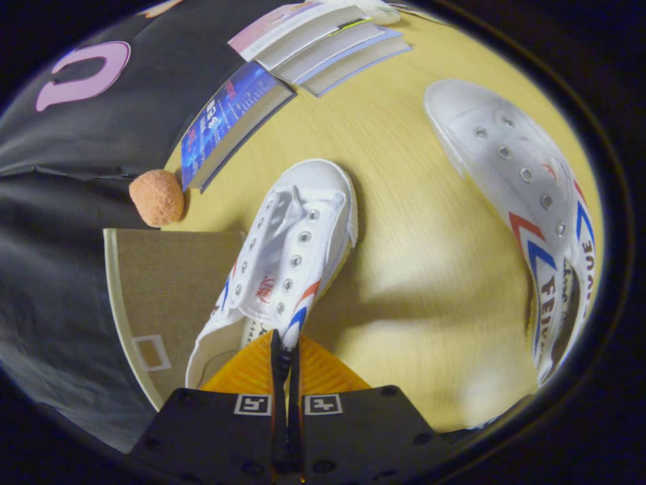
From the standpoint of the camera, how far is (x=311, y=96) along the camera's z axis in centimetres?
18.9

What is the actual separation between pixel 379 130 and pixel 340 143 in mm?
38

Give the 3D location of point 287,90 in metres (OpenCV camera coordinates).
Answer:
(-0.030, -0.201, 0.193)

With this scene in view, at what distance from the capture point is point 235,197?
263mm

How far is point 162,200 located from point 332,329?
1.219 feet

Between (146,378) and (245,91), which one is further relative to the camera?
(245,91)

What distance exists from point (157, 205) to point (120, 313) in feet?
0.98

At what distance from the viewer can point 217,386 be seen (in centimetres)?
6.7

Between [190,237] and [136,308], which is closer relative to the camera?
[136,308]

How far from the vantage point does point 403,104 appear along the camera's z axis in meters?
0.14

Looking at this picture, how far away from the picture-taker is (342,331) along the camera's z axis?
0.18 meters

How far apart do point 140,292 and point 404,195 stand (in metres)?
0.22

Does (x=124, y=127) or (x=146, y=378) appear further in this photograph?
(x=124, y=127)

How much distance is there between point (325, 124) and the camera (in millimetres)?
185

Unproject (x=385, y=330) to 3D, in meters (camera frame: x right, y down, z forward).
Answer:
(0.053, 0.079, 0.160)

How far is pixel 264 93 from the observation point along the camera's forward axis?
194mm

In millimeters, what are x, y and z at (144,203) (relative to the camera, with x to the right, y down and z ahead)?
(-338, -94, 317)

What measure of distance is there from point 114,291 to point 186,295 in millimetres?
65

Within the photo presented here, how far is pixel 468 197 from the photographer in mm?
124

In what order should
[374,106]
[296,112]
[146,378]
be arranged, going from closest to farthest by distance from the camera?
[146,378] < [374,106] < [296,112]

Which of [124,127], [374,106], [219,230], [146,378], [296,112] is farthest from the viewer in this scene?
[124,127]

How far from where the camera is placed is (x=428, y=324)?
0.14m

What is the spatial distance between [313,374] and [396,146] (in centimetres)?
18.0
